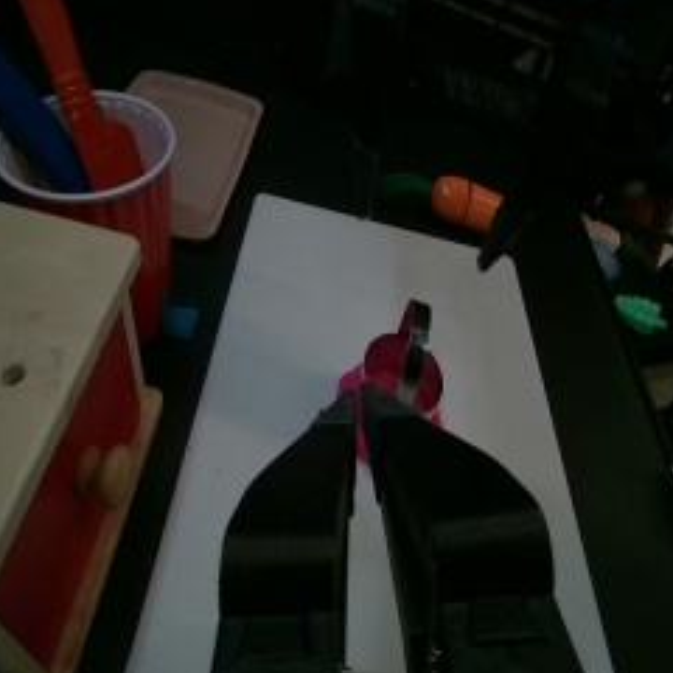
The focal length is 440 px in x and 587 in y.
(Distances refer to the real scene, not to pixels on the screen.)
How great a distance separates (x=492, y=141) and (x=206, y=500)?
0.499m

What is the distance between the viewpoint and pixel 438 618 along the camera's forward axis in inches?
2.82

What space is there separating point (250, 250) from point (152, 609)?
22.8 cm

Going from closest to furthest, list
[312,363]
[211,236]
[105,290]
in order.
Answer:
[105,290] < [312,363] < [211,236]

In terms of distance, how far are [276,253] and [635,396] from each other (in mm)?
326

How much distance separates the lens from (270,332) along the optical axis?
1.120 feet

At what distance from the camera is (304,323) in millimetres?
352

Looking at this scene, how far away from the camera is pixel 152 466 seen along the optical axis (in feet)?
0.890

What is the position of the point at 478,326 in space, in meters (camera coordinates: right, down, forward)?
(0.124, -0.006, 0.384)

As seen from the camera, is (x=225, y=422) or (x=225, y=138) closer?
(x=225, y=422)

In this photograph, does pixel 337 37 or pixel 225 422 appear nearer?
pixel 225 422

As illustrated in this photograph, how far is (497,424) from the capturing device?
0.331m

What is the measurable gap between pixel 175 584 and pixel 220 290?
0.176 meters

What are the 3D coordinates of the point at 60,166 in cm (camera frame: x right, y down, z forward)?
(-16.7, -7.7, 26.5)

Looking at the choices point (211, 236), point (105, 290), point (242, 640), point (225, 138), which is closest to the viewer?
point (242, 640)

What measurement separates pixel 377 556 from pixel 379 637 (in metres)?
0.034

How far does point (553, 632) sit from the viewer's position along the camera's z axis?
0.067m

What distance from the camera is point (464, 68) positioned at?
2.182ft

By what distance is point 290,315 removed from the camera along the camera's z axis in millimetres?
354

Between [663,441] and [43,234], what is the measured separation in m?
0.441

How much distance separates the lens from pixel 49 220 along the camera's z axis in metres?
0.215

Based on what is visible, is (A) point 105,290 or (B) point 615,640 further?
(B) point 615,640

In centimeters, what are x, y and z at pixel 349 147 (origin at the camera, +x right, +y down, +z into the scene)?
(1.5, -16.4, 50.6)
